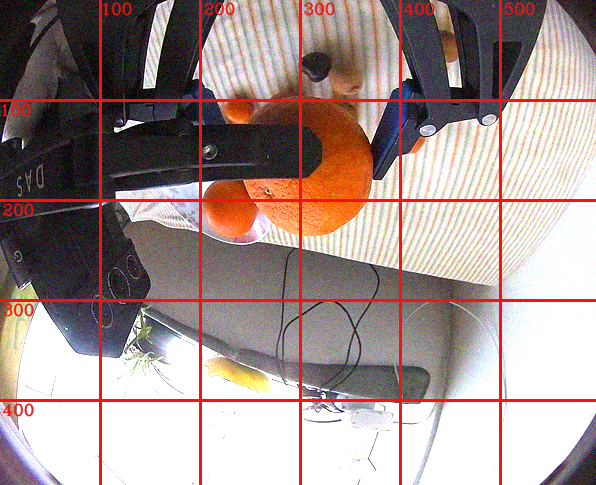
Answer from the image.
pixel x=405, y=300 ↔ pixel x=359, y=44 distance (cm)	49.9
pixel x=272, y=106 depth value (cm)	8.8
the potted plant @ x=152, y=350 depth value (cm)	46.5
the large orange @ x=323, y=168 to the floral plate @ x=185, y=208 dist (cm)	30.8
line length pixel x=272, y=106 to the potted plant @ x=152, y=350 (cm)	65.4
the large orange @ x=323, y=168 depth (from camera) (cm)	8.6
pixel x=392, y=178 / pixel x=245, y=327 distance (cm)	44.0
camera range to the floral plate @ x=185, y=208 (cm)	32.6
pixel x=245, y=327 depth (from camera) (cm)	48.6
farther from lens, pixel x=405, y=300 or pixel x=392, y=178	pixel x=405, y=300
